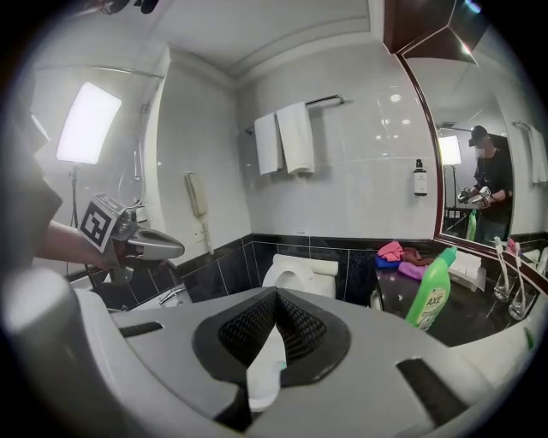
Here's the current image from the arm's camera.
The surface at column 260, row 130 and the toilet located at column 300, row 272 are 0.816 m apart.
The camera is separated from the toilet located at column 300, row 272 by 0.580 m.
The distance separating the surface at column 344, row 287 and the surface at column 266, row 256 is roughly 0.587 m.
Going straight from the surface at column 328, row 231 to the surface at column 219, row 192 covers 0.682 m.
